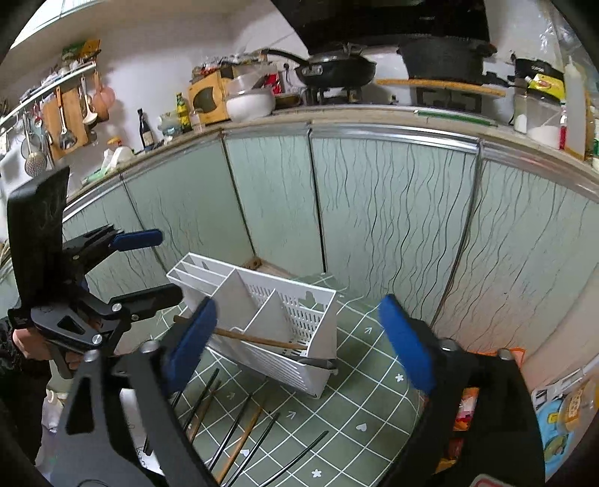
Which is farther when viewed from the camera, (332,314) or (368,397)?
(368,397)

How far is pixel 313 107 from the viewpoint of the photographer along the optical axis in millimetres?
635

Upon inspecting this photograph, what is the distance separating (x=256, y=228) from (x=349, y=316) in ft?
2.402

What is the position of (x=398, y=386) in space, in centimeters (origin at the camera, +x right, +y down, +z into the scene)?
(16.1, 23.2, 28.5)

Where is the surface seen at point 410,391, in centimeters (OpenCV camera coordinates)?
(17.9, 23.9, 27.3)

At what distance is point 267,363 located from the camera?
25.0cm

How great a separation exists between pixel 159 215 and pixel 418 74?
1.020 meters

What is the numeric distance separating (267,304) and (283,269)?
0.833 m

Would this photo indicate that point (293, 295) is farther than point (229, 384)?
No

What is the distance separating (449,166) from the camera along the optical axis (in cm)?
39.6

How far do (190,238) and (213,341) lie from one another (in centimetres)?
69.0

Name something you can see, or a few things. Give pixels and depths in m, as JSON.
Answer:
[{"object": "green grid mat", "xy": [367, 390], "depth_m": 0.293}, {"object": "wooden chopstick", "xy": [258, 340], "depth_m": 0.227}, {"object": "white slotted utensil holder", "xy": [300, 311], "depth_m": 0.291}]

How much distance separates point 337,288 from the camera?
1.707ft

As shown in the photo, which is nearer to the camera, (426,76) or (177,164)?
(426,76)

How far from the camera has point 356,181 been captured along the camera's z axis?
1.926ft

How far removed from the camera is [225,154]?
0.906 meters

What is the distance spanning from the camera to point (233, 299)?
0.963 feet

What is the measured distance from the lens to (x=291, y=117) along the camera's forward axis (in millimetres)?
615
